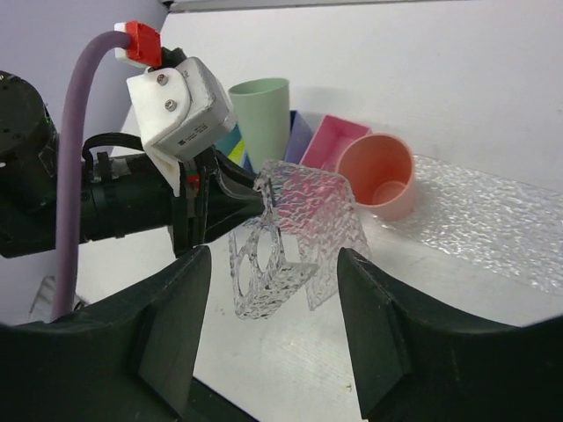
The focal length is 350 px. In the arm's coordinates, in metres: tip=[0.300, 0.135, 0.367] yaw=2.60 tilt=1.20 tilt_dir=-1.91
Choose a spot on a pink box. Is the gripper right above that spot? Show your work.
Pink box: at (337, 132)
Going straight down, the gripper lands at: (401, 292)
Gap right in the image ≈ -0.070 m
Gap up in the image ≈ 0.241 m
Image right, in the arm's axes = (cos(yaw), sin(yaw)) = (cos(2.60), sin(2.60)) = (-0.857, 0.516)
Image up, in the arm's axes = (-sin(yaw), cos(yaw)) = (-0.516, -0.857)
Move = gap right × image right + gap up × image up = -0.070 × (-0.857, 0.516) + 0.241 × (-0.516, -0.857) = (-0.064, -0.243) m
Target = tip + move = (0.300, 0.135) + (-0.064, -0.243) = (0.236, -0.108) m
Length of the move = √((-0.064)² + (-0.243)²) = 0.251 m
Lined up (within 0.02 m)? 0.251 ≥ 0.02, so no
